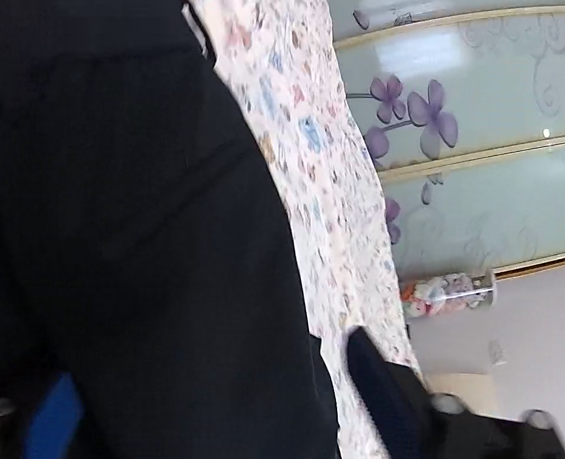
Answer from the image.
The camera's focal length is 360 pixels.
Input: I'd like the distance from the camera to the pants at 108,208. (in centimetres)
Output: 11.8
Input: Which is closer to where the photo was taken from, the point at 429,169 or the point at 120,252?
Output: point at 120,252
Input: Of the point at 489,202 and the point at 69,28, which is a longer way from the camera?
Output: point at 489,202
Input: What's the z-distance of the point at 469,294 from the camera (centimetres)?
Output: 210.7
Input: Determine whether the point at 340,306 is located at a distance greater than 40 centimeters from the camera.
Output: Yes.
